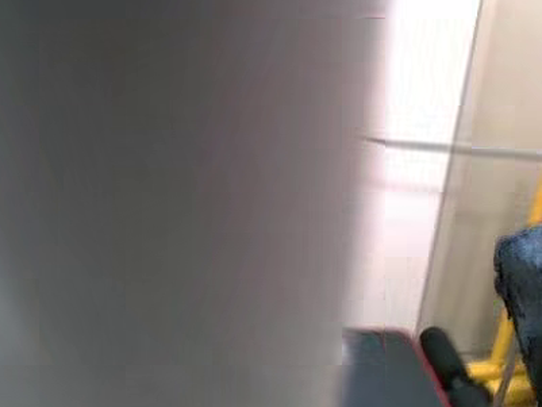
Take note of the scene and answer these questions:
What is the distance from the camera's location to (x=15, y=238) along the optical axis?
0.12 m

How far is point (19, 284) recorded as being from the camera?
4.94 inches

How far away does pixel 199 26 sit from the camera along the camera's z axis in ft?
0.36

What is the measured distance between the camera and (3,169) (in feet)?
0.38

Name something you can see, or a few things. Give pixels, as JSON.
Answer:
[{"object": "white handle", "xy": [137, 171]}]

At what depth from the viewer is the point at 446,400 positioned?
0.96 meters

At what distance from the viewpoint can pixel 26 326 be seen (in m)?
0.13

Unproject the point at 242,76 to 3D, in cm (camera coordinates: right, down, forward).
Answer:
(-0.6, -2.7, 11.5)

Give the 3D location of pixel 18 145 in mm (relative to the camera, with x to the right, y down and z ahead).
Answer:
(-51, -12, 112)

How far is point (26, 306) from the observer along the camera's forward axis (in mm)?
128

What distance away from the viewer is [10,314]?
129mm
